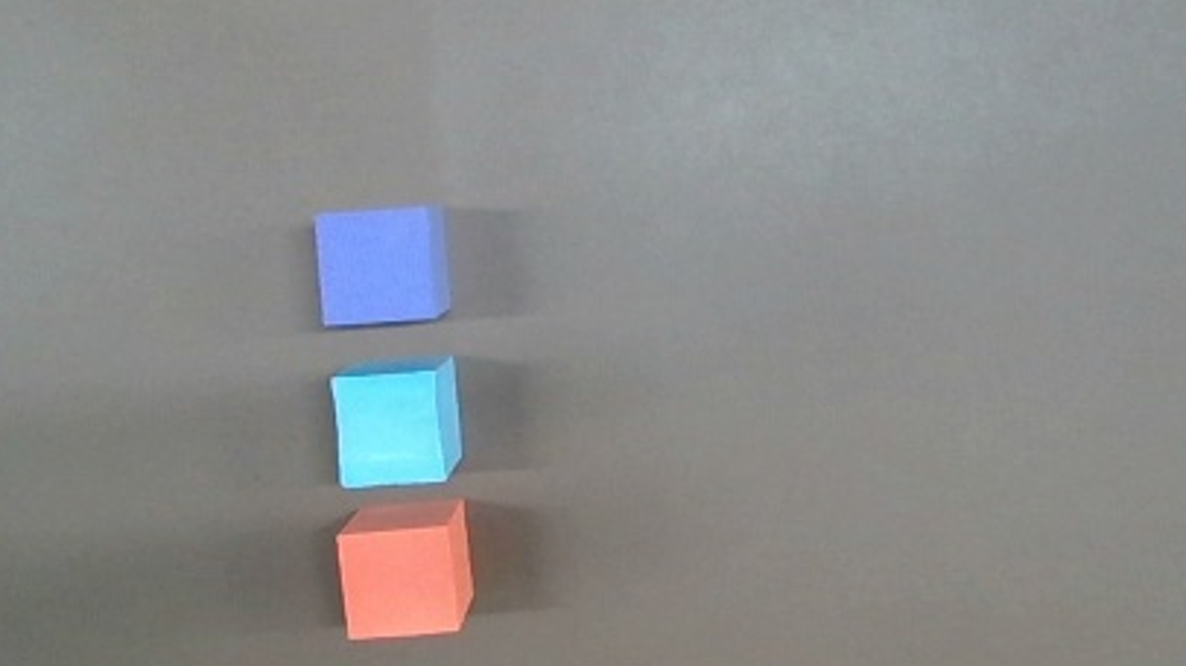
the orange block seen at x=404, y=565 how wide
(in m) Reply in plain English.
The width across the orange block seen at x=404, y=565 works out to 0.07 meters.
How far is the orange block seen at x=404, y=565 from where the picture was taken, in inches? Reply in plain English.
The range from the camera to the orange block seen at x=404, y=565 is 24 inches.
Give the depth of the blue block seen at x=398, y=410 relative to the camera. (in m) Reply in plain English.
In camera coordinates, the blue block seen at x=398, y=410 has a depth of 0.61 meters.
